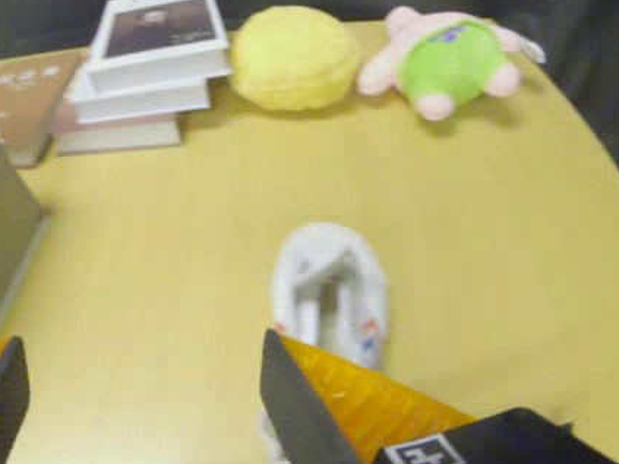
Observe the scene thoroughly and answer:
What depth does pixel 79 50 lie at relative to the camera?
68.2cm

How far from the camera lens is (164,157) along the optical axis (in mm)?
524

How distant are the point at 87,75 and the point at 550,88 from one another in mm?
644

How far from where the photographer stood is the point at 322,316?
371 millimetres

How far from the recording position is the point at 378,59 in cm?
56.0

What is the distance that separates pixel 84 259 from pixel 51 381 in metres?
0.143

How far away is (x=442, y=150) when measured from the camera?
525mm

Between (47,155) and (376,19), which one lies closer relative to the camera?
(47,155)

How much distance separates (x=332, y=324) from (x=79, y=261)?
0.798ft

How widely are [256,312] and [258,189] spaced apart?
161 millimetres

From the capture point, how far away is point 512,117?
1.848 ft

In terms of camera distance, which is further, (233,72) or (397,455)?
(233,72)

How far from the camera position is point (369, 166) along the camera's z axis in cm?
51.2

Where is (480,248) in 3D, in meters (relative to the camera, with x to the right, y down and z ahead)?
(0.162, 0.022, 0.430)

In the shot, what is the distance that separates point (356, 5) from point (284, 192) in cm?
57.3

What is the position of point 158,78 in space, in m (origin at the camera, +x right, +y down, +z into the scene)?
(-0.165, -0.200, 0.496)

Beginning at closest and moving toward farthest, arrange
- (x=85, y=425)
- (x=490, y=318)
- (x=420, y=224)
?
(x=85, y=425) → (x=490, y=318) → (x=420, y=224)

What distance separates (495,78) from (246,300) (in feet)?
1.258

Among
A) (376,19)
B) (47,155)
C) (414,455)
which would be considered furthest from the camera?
(376,19)

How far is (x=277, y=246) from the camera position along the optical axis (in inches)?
17.20

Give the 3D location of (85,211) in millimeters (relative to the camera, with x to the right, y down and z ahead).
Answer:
(-231, -21, 460)

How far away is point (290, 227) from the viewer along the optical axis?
0.453m

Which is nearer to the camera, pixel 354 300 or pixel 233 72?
pixel 354 300
